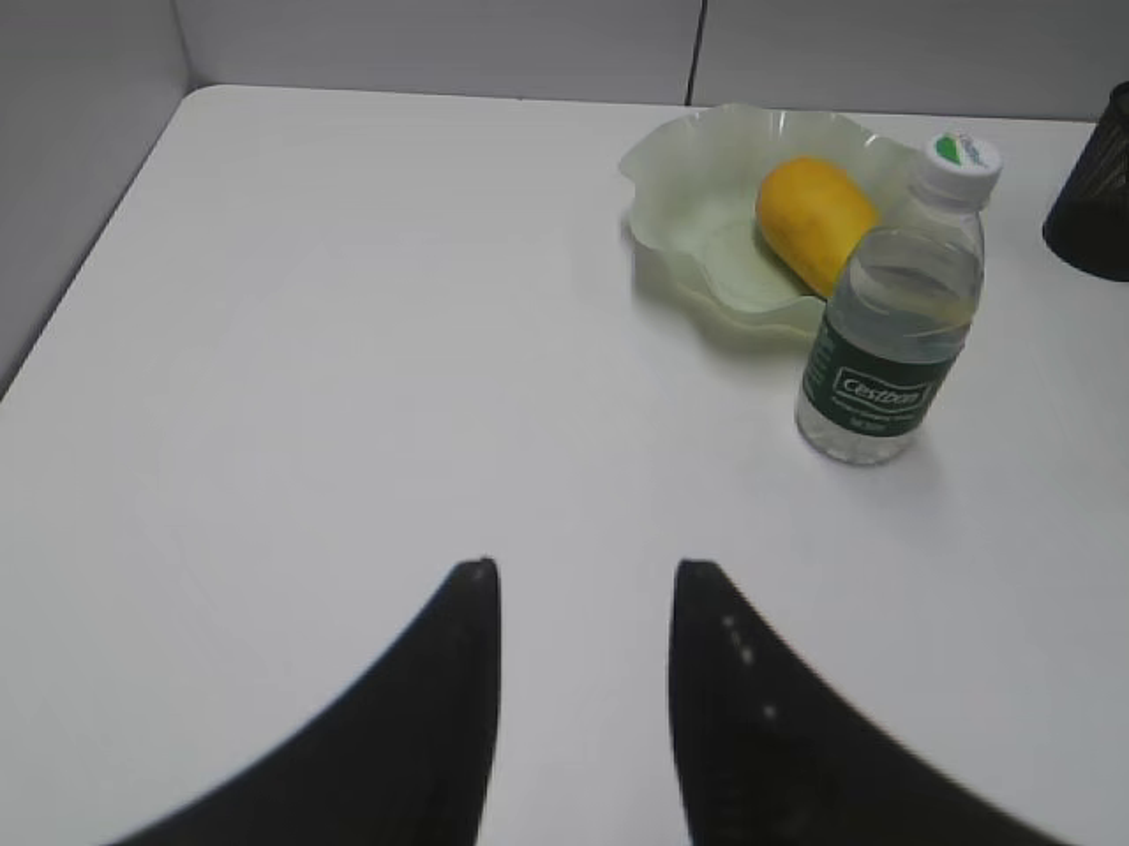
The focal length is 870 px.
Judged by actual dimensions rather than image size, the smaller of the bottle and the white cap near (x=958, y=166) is the white cap.
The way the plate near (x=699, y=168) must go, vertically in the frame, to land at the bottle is down.
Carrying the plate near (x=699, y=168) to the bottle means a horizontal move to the right in the frame.
